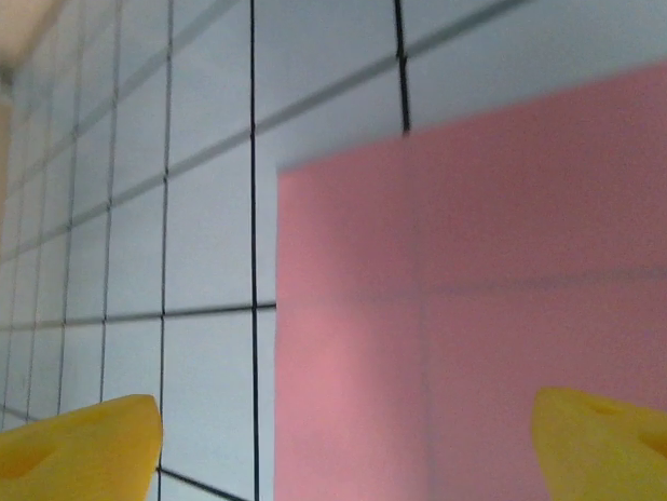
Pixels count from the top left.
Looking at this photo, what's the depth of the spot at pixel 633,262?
Approximately 12.1 cm.
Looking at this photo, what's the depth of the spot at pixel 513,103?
Approximately 14.8 cm.
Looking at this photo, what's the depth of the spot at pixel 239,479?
Approximately 22.3 cm.
